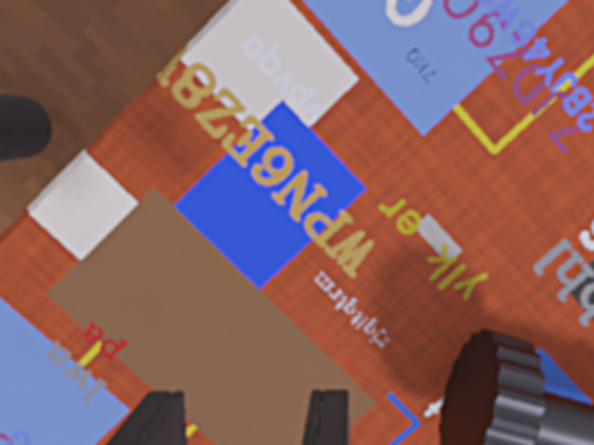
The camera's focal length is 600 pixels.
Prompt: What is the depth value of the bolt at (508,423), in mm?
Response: 132 mm

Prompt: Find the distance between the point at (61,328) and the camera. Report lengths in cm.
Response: 17.2 cm

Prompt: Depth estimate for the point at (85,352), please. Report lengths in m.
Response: 0.174 m

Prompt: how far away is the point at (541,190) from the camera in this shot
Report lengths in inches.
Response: 6.4 in

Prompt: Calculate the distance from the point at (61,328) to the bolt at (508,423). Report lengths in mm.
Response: 122 mm

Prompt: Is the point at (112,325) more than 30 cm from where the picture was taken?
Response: No

